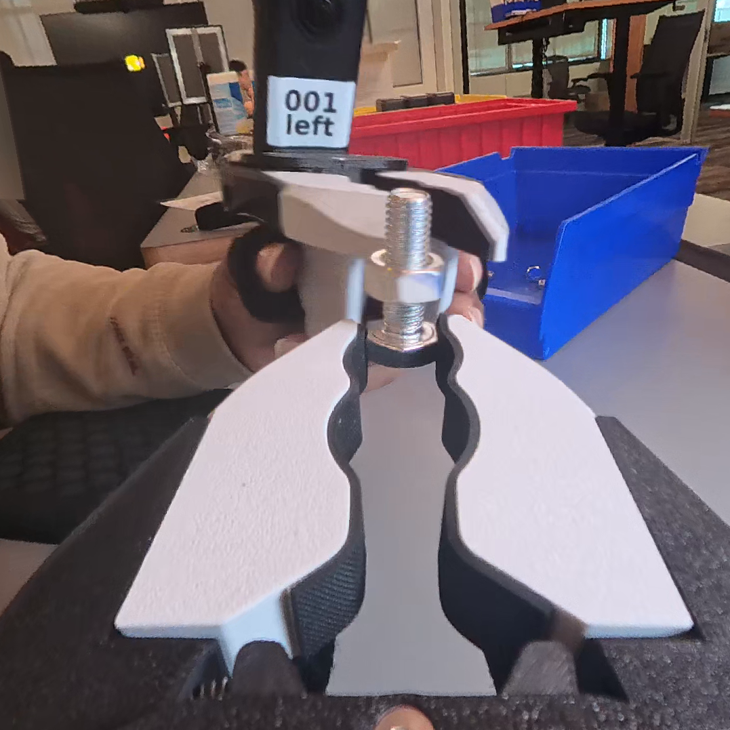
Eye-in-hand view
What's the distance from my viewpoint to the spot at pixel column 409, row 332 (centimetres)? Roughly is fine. roughly 12 cm
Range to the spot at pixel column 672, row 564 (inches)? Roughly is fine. roughly 3 in
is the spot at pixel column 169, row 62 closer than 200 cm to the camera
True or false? false
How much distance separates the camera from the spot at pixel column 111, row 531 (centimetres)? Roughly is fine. roughly 8 cm
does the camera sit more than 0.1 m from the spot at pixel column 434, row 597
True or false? true
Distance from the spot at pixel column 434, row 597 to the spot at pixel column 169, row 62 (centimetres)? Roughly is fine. roughly 369 cm
